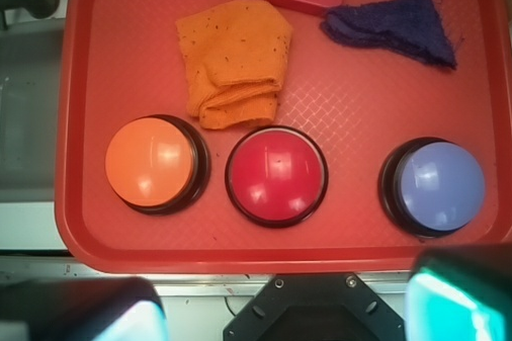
If the arm slides the orange button at (155, 163) to the right in the image, does that move it toward or away from the red button at (277, 175)? -> toward
Is it true that the orange button at (155, 163) is anywhere but the left half of the image? -> no
